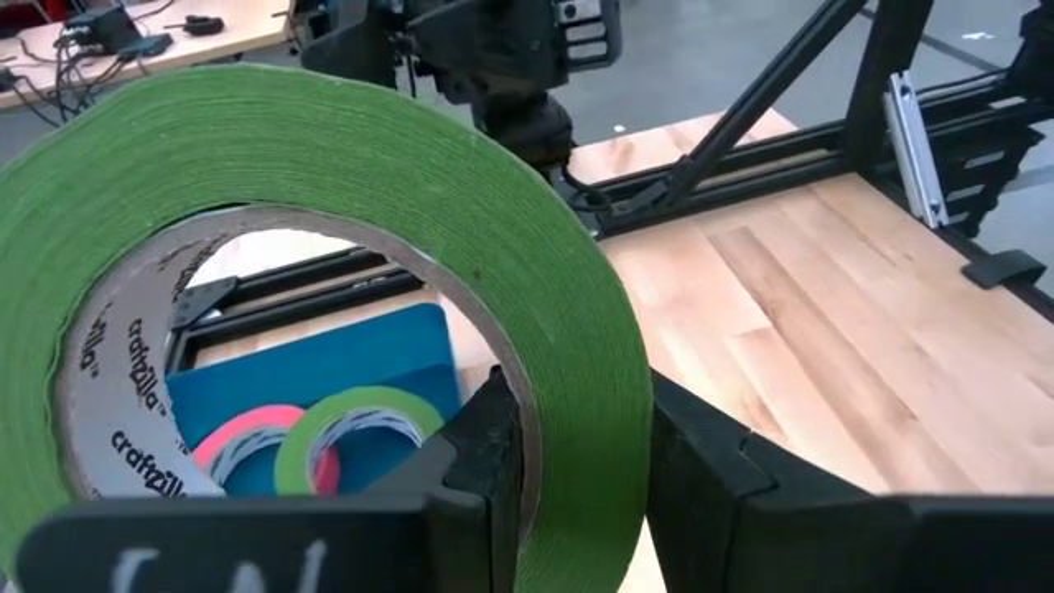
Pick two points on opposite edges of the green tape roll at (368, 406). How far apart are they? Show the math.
True span ≈ 10.9 cm
Opposite edges: (275, 466), (422, 400)
Apparent span = √((422 - 275)² + (466 - 400)²) = 161 px
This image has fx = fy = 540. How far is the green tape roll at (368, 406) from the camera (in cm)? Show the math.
Depth = focal length · true span / apparent span = 540 · 10.9 / 161 = 36.6 cm
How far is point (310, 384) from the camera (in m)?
0.447
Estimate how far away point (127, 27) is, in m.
1.510
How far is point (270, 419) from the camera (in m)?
0.425
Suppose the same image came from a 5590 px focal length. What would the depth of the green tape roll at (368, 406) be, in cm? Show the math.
Depth = focal length · true span / apparent span = 5590 · 10.9 / 161 = 378.5 cm
